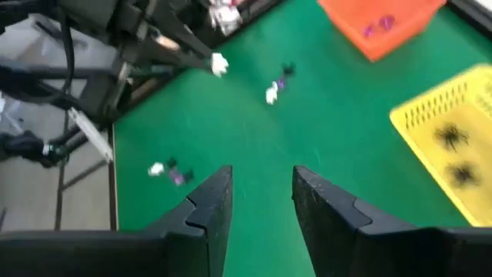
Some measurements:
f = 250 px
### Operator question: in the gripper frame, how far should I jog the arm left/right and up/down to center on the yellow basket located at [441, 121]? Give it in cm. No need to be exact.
The gripper should go 25 cm to the right and 4 cm down.

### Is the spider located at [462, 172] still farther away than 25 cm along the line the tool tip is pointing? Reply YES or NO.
NO

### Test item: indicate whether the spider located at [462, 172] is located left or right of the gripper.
Right!

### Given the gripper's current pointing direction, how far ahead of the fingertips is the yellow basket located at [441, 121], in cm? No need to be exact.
Around 21 cm forward.

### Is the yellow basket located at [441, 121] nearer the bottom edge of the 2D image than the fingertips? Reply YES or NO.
NO.

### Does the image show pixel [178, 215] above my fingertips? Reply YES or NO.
NO.

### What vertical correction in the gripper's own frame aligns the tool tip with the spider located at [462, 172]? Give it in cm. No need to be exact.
The gripper's vertical error to the spider located at [462, 172], expressed in its own frame, is 9 cm down.

